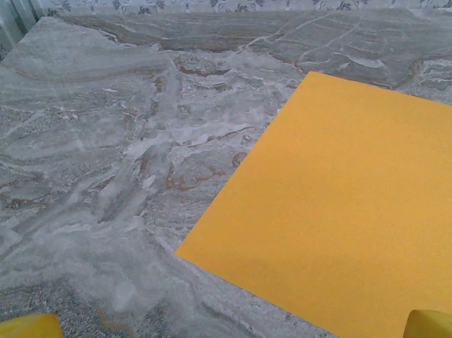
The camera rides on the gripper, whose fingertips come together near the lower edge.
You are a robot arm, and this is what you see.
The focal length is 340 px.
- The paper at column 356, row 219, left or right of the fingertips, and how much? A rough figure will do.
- 7 cm to the right.
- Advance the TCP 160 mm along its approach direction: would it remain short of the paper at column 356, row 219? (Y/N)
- N.
